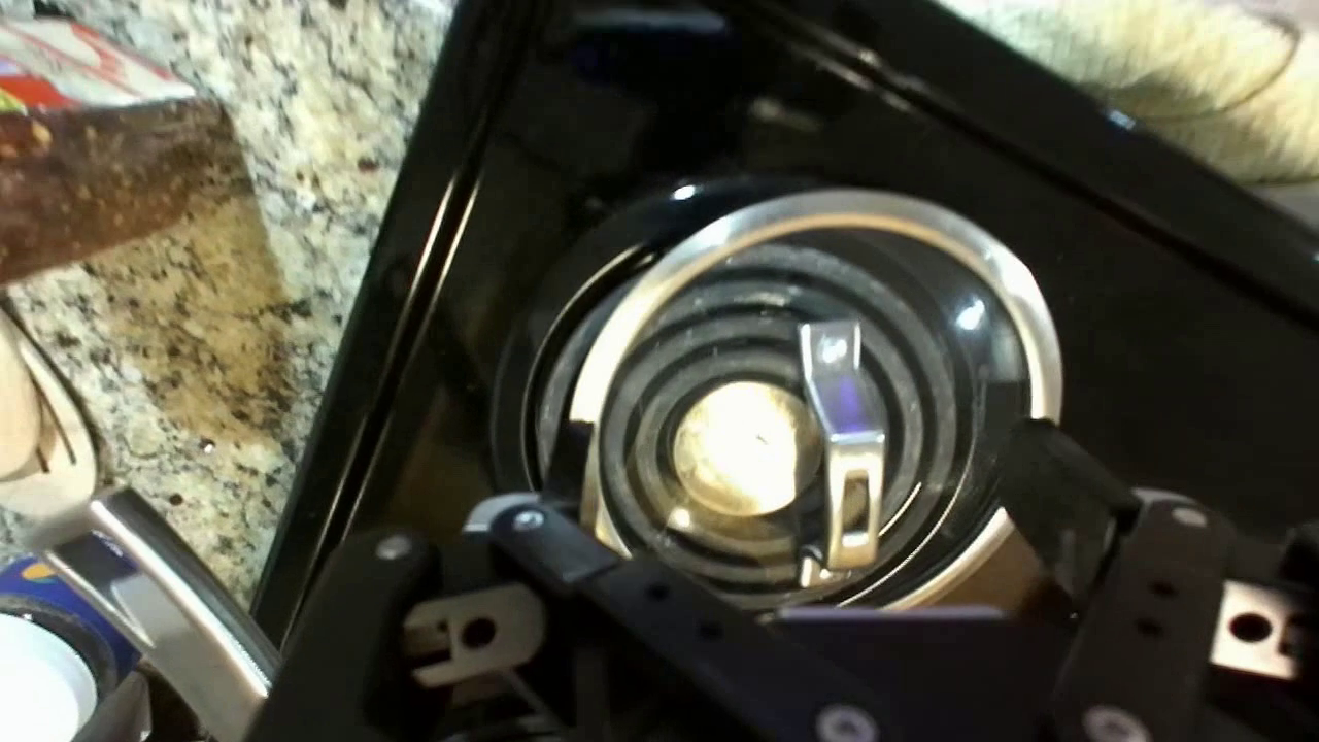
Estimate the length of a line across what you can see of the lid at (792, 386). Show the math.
Physical size ~ 14.7 cm
Edge pixels: (611, 311), (986, 466)
Apparent size = sqrt((986 - 611)**2 + (466 - 311)**2) = 406 px
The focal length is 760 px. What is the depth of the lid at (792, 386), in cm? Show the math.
Distance = focal length * physical size / apparent size = 760 * 14.7 / 406 = 27.5 cm
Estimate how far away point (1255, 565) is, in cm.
11.2
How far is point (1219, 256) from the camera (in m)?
0.252
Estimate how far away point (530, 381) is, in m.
0.265
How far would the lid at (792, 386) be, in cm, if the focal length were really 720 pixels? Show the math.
Distance = focal length * physical size / apparent size = 720 * 14.7 / 406 = 26.1 cm
